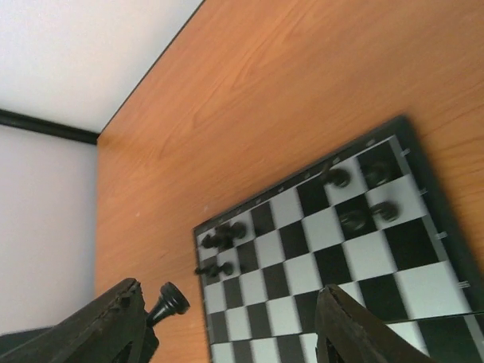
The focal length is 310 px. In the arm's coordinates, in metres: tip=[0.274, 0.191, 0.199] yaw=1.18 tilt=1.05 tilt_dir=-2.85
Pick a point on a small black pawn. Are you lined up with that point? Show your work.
Small black pawn: pixel (387, 210)
Spot straight below the gripper: (427, 280)
Error right in the image ≈ -0.016 m
Error up in the image ≈ 0.049 m
Image right, in the arm's axes = (cos(yaw), sin(yaw)) = (cos(1.18), sin(1.18)) = (0.381, 0.925)
Image up, in the arm's axes = (-sin(yaw), cos(yaw)) = (-0.925, 0.381)
Move = error right · image right + error up · image up = -0.016 · (0.381, 0.925) + 0.049 · (-0.925, 0.381) = (-0.051, 0.004) m
New position = tip + move = (0.274, 0.191) + (-0.051, 0.004) = (0.223, 0.195) m
Length of the move = √((-0.051)² + 0.004²) = 0.051 m
Lined up (within 0.02 m)? 0.051 ≥ 0.02, so no
